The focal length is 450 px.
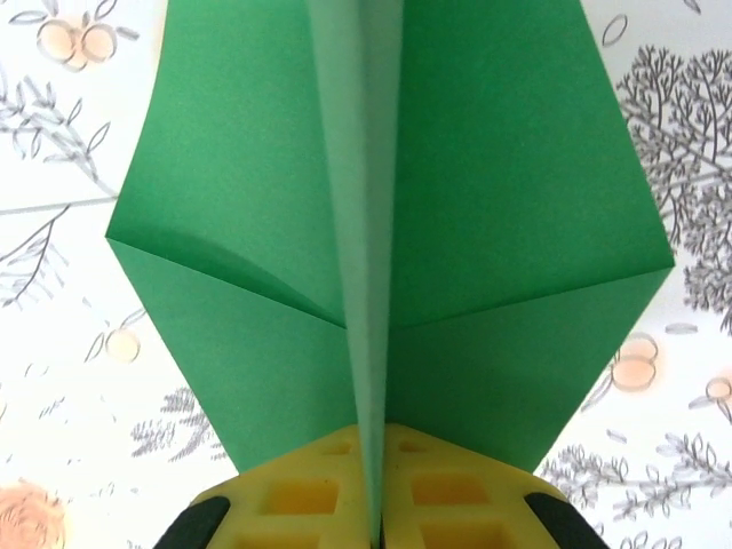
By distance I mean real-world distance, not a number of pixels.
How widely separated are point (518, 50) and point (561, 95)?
13 millimetres

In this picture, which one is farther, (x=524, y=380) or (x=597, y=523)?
(x=597, y=523)

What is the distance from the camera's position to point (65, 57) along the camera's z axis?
0.354ft

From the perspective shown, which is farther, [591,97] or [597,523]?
[597,523]

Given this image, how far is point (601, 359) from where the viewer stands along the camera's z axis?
99 mm

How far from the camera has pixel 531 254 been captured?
9.4 centimetres

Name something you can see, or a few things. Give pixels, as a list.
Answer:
- plane [378,229]

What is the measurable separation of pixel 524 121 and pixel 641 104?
0.117 feet

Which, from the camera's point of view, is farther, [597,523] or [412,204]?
[597,523]

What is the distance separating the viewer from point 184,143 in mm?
97

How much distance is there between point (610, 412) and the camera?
0.383 ft

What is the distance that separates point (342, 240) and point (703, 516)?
0.12m

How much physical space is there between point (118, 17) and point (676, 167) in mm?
139

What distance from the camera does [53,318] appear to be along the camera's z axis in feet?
0.39

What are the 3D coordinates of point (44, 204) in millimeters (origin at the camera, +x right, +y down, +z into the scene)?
(-84, -18, 114)

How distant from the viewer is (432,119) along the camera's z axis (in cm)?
9.3

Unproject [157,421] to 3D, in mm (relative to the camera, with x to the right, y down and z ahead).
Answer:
(-58, 40, 122)

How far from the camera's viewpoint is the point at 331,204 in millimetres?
95
